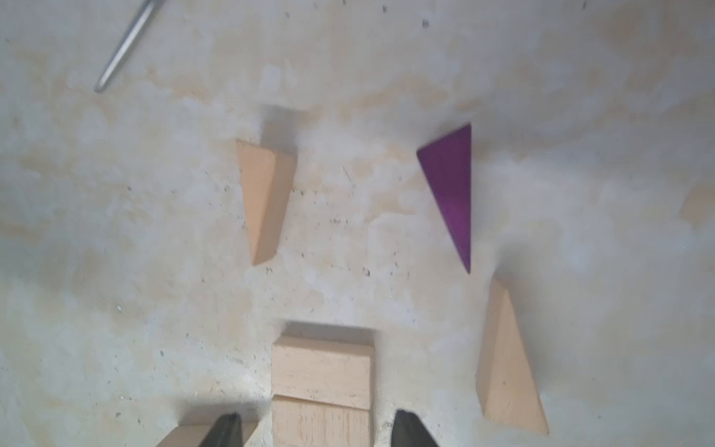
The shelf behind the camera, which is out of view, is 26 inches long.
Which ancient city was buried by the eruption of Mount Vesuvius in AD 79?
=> The Roman city of Pompeii was buried by that eruption.
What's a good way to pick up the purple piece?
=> Grip it gently across its long sides.
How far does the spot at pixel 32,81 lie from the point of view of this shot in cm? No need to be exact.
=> It's 24 cm away.
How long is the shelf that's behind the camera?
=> The shelf is 26 inches long.
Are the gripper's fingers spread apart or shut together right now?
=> The gripper looks open, with its two dark fingertips spread apart at the bottom of the view.
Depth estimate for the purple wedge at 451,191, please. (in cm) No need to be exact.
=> Maybe 16 cm.
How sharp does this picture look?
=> A little soft and hazy.
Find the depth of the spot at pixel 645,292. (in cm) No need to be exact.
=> Approximately 18 cm.
